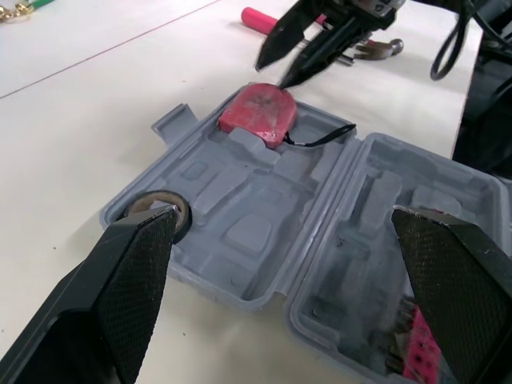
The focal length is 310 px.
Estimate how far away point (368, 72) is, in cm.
40.7
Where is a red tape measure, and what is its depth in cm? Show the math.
Location: (258, 113)
Edge pixels: (231, 102), (293, 123)
Size in pixels = √((293 - 231)² + (123 - 102)²) = 65 px
Actual size ≈ 6.1 cm
Distance from the camera = focal length × actual size / size in pixels = 310 × 6.1 / 65 = 29.1 cm
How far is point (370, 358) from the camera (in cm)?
16.9
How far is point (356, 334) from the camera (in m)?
0.178
